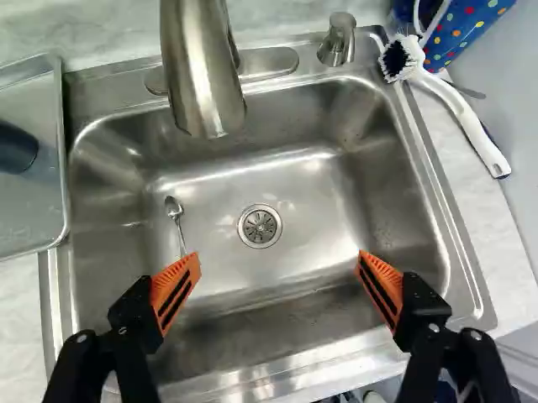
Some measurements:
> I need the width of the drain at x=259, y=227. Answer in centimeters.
11.3 centimeters, roughly.
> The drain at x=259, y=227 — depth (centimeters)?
Close to 51.4 centimeters.
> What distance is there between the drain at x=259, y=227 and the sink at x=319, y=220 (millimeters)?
Approximately 156 millimeters.
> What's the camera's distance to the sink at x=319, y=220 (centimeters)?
I'd say 51.8 centimeters.
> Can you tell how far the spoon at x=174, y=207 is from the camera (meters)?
The depth is 0.494 meters.
